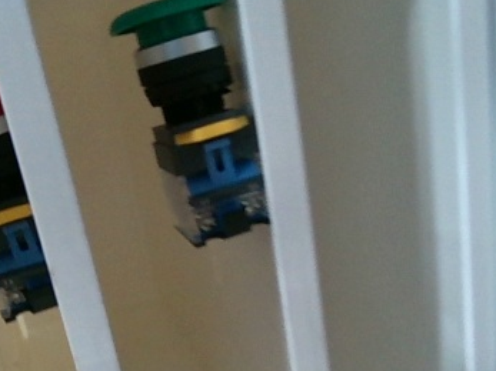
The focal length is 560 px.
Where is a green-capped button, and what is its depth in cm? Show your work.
Location: (170, 17)
Opposite edges: (114, 35), (223, 2)
Size in pixels = sqrt((223 - 114)^2 + (35 - 2)^2) = 114 px
True size: about 3.5 cm
Distance = focal length * true size / size in pixels = 560 * 3.5 / 114 = 17.2 cm
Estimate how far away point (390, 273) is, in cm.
24.2
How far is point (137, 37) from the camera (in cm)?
17.3
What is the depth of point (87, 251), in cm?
15.0
